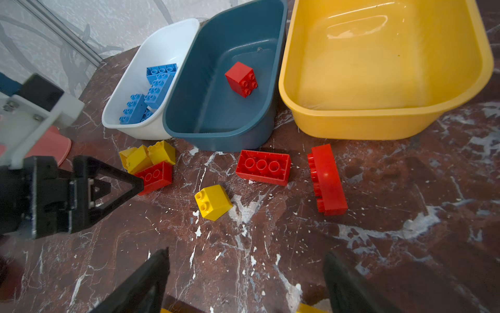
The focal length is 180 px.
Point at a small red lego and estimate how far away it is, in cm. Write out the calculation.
Pixel: (240, 76)
Endpoints: (231, 67), (252, 89)
Size in pixels = √((252 - 231)² + (89 - 67)²) = 30 px
Actual size ≈ 4.8 cm
Distance from the camera = focal length · actual size / size in pixels = 180 · 4.8 / 30 = 28.8 cm
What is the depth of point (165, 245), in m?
0.247
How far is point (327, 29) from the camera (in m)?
0.290
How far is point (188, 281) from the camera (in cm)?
21.5
